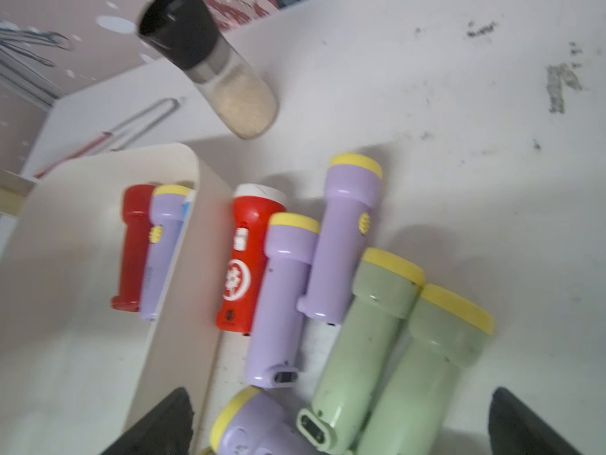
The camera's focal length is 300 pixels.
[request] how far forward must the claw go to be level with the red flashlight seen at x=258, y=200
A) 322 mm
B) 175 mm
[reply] B
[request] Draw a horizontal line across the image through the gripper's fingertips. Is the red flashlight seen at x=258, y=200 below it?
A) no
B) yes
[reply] A
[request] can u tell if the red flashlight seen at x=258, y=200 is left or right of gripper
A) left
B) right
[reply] A
